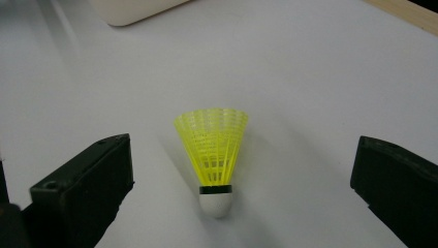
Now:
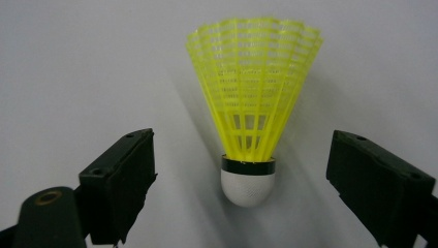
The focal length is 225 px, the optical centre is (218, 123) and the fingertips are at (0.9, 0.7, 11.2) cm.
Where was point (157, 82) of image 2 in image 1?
[150, 145]
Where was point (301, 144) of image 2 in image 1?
[248, 176]
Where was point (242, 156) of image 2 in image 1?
[211, 183]
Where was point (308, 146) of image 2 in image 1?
[252, 176]
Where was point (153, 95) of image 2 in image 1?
[148, 153]
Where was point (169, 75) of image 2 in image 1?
[159, 141]
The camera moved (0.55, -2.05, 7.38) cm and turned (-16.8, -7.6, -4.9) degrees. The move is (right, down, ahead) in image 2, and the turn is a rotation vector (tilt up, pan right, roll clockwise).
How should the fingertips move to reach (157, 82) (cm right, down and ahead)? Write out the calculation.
Same point in image 1: (150, 145)
Lens distortion: small
With the camera's turn undone = (150, 145) rotated by (16.8, 7.6, 4.9) degrees = (182, 74)
Parallax in x = 182 - 157 = 25 px
Pixels from centre = 182 - 218 = -36 px
Depth = (focal length * move right - pixels from centre * move ahead) / parallax = (225 * 0.55 - (-36) * 7.38) / 25 = (123.75 - (-265.68)) / 25 = 389.43 / 25 = 15.6 cm
Right of the camera = (x - centre x) * depth / focal length = (157 - 218) * 15.6 / 225 = -4.2 cm
Down from the camera = (y - centre y) * depth / focal length = (82 - 123) * 15.6 / 225 = -2.8 cm
Offset = (right, down, depth) - fingertips = (-4.2, -2.8, 15.6) - (0.9, 0.7, 11.2) = (-5.1, -3.5, 4.4) cm
Is that point where the fingertips would close? no
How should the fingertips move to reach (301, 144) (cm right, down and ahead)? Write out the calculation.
Same point in image 1: (248, 176)
Lens distortion: small
With the camera's turn undone = (248, 176) rotated by (16.8, 7.6, 4.9) degrees = (276, 113)
Parallax in y = 113 - 144 = -31 px
Pixels from centre = 113 - 123 = -10 px
Depth = (focal length * move down - pixels from centre * move ahead) / parallax = (225 * (-2.05) - (-10) * 7.38) / (-31) = (-461.25 - (-73.8)) / (-31) = -387.45 / (-31) = 12.5 cm
Right of the camera = (x - centre x) * depth / focal length = (301 - 218) * 12.5 / 225 = 4.6 cm
Down from the camera = (y - centre y) * depth / focal length = (144 - 123) * 12.5 / 225 = 1.2 cm
Offset = (right, down, depth) - fingertips = (4.6, 1.2, 12.5) - (0.9, 0.7, 11.2) = (3.7, 0.5, 1.3) cm
Is that point where the fingertips would close? maybe
